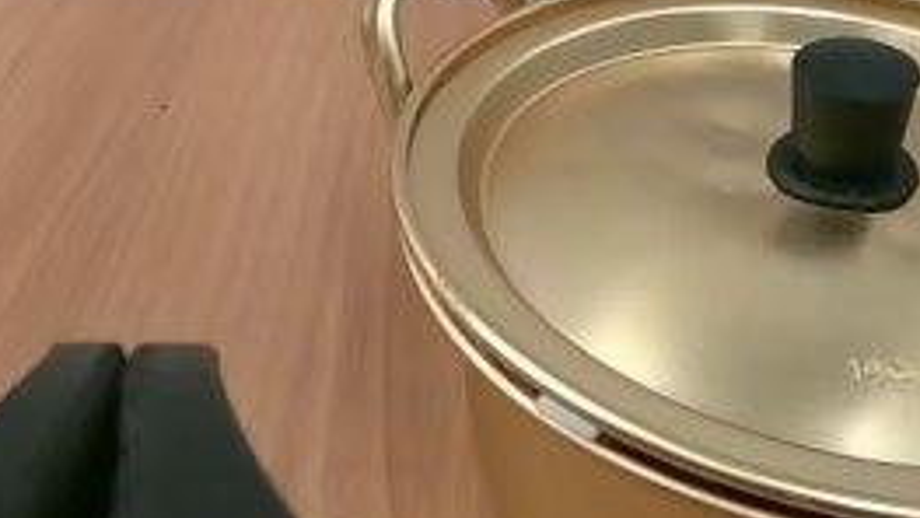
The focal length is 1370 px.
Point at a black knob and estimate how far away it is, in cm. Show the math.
Position in the image: (841, 159)
Edge pixels: (843, 207), (849, 40)
Apparent size = sqrt((849 - 843)^2 + (207 - 40)^2) = 167 px
Actual size: about 3.1 cm
Distance from the camera = focal length * actual size / apparent size = 1370 * 3.1 / 167 = 25.4 cm
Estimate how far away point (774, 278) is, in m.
0.238
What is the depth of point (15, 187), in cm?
39.8
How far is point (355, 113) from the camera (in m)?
0.426
